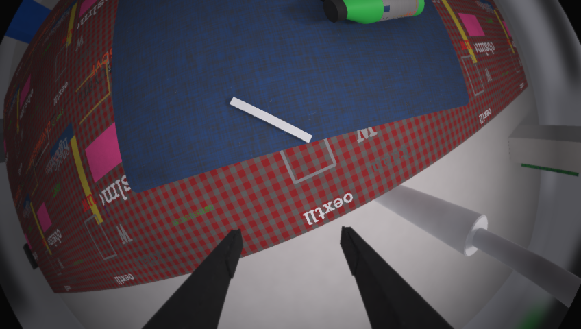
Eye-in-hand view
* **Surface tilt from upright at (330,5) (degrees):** 1
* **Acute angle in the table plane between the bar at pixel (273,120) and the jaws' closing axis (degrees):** 28
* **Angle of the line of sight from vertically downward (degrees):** 8
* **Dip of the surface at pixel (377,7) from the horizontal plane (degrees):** 46
